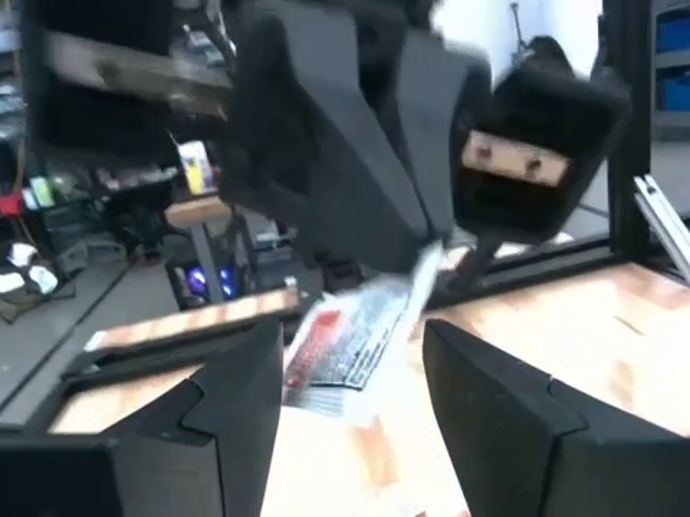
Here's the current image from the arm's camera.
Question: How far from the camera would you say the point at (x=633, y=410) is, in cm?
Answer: That's 36.9 cm.

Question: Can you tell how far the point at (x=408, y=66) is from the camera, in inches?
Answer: 5.0 in or so.

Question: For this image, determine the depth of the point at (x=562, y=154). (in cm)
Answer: It's 16.8 cm away.

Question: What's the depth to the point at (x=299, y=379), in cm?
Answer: The camera is 10.3 cm from the point at (x=299, y=379).

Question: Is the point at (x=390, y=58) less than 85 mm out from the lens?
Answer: No.

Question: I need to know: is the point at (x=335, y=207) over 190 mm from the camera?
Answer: No.

